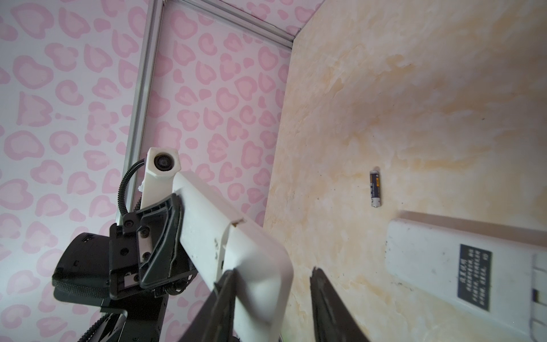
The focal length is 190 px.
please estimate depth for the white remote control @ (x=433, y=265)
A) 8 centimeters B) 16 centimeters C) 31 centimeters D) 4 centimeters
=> B
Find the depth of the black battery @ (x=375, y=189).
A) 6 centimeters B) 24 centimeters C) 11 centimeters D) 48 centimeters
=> B
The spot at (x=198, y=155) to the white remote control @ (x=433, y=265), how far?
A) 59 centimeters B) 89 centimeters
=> A
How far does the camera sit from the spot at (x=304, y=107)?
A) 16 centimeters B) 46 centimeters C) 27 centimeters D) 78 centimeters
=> B
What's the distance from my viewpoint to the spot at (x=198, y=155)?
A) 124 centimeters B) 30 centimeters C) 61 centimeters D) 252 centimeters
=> C
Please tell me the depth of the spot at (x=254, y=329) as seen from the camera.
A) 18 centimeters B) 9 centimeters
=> B
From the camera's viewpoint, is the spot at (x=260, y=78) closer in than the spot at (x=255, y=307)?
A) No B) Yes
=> A
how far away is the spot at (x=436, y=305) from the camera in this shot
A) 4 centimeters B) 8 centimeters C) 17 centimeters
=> C
